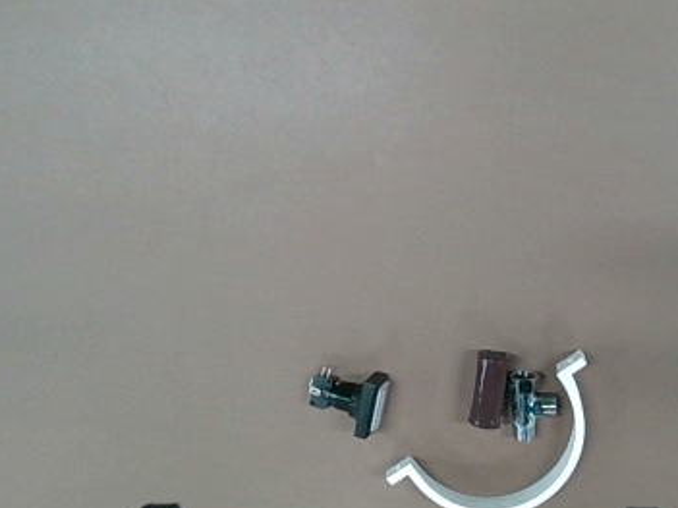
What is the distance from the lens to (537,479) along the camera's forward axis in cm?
63.3

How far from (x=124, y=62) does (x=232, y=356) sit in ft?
0.850

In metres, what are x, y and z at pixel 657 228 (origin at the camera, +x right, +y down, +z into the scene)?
(0.260, -0.021, 0.583)

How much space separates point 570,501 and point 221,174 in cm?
41.1

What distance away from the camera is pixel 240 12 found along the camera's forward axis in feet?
2.033

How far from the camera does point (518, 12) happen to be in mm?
578

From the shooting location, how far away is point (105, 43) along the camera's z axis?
2.114 feet

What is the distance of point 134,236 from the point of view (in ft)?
2.186

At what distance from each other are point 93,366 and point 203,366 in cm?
9.9

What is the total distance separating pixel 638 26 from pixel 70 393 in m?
0.575

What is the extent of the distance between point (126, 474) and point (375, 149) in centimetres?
36.9

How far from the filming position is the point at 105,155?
660 mm

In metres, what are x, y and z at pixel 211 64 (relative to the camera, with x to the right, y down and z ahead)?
(-0.101, -0.153, 0.631)

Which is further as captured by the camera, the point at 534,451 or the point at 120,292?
the point at 120,292

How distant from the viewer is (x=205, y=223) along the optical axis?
2.142ft

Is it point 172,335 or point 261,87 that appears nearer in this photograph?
point 261,87

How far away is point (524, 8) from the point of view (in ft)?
1.893

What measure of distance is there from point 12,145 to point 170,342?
0.690 feet

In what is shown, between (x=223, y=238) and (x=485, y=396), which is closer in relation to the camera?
(x=485, y=396)

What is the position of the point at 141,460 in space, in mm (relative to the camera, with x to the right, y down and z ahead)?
(-174, 185, 698)

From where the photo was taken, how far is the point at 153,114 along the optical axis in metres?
0.646
